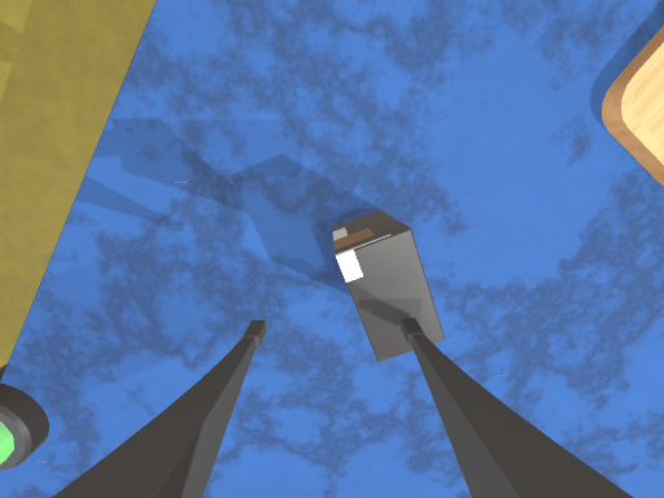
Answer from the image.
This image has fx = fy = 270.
Query: Depth order question: does the box at pixel column 385, row 280 come after the point at column 498, row 278 going away from the camera? True or false?
Result: False
Query: At what distance from the camera does the point at column 335, row 265 appear? (in cm) Reply in plain English.
Result: The camera is 23.6 cm from the point at column 335, row 265.
Query: Give the 3D distance separating the box at pixel column 385, row 280 and the point at column 335, row 265. (in cm) Reply in plain English.
Result: Estimated: 9.2 cm.
